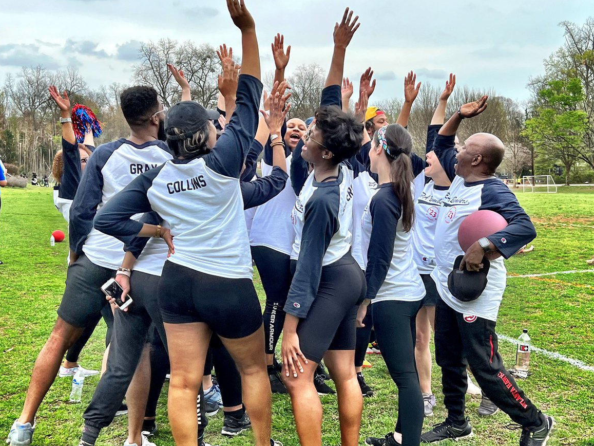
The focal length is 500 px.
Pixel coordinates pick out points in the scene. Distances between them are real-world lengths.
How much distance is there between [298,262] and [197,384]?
2.82 ft

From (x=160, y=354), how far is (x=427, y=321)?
228 centimetres

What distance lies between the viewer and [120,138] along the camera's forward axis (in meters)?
3.34

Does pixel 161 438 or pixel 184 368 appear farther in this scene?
pixel 161 438

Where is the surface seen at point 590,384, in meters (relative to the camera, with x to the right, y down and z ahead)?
(2.59, 1.42, 4.41)

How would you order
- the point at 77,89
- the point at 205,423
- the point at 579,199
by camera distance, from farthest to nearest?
1. the point at 77,89
2. the point at 579,199
3. the point at 205,423

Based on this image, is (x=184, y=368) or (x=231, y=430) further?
(x=231, y=430)

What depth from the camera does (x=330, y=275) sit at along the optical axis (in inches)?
113

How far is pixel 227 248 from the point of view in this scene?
2.63 m

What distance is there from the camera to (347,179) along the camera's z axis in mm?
3122

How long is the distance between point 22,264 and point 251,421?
29.8 ft

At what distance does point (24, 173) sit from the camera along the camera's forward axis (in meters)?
56.7

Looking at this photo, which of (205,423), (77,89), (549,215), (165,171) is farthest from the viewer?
(77,89)

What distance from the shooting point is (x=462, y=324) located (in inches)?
132

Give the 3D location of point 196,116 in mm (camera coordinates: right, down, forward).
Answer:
(-533, -562, 2652)

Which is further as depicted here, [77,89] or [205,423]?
[77,89]

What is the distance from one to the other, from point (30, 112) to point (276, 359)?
2477 inches

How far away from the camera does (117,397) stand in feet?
10.2

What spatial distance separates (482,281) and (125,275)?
2223mm

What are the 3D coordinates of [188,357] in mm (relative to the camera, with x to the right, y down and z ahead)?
(-582, 720, 2681)

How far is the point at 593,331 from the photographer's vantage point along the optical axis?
233 inches

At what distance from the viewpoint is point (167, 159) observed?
3.23 m

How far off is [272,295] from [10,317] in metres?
4.30
